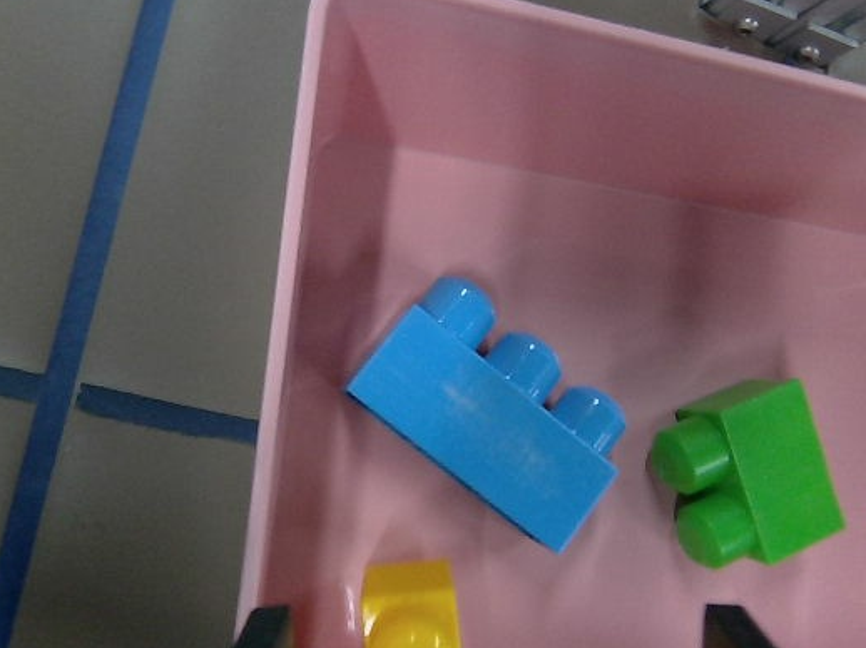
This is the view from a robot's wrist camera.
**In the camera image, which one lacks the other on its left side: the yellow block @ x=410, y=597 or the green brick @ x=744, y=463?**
the yellow block

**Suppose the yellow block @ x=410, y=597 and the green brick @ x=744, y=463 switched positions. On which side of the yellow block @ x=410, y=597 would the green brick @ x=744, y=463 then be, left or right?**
left

